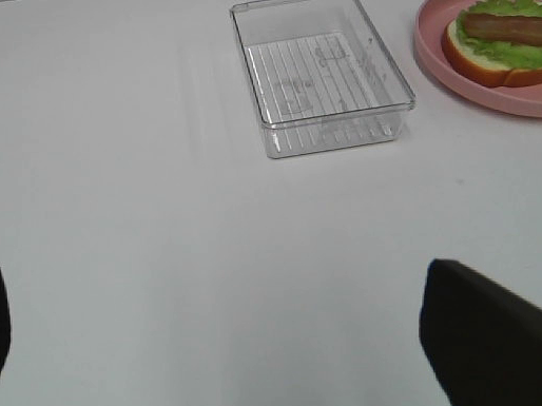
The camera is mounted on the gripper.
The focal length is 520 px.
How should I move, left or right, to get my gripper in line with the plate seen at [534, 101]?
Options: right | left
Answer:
right
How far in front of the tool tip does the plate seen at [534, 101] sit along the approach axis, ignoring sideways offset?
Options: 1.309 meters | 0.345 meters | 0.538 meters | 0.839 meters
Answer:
0.345 meters
